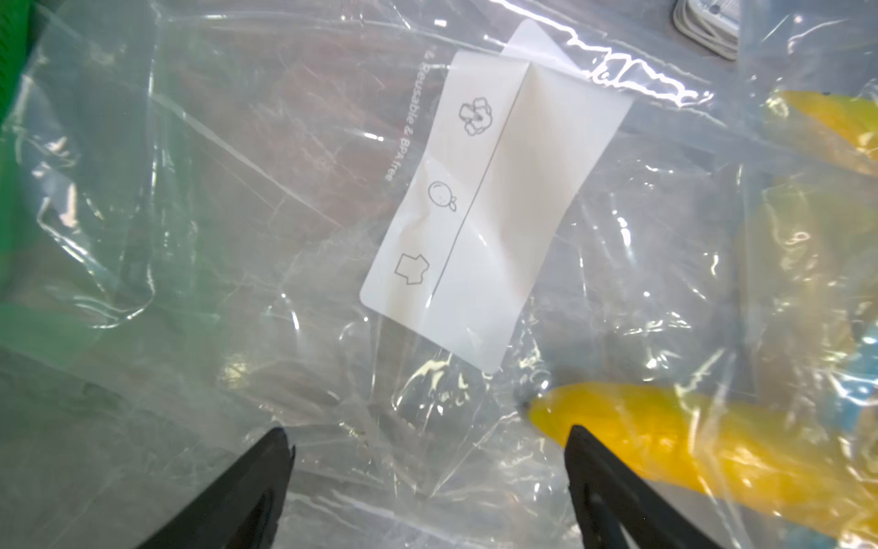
left or right to line up w/ the white label at pixel (489, 200)?

right

The white label at pixel (489, 200): how far in front of the fingers, along the direction the hand points, in cm?

10.8

Homework: in the wrist camera image, how far above or below the gripper axis is the white label at pixel (489, 200), in cm?

4.2 up

